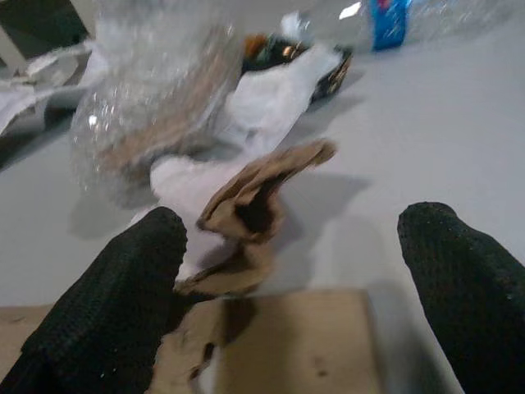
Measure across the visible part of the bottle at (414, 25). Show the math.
Real size ≈ 15.0 cm
Edges: (281, 25), (493, 25)
Size in the image = 493 − 281 = 212 px
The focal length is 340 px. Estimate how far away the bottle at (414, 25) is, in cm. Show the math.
Distance = focal length × real size ÷ size in the image = 340 × 15.0 ÷ 212 = 24.1 cm
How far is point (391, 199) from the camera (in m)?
0.140
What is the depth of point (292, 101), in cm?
19.2
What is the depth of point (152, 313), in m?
0.077
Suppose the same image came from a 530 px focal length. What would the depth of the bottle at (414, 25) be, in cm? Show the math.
Distance = focal length × real size ÷ size in the image = 530 × 15.0 ÷ 212 = 37.5 cm
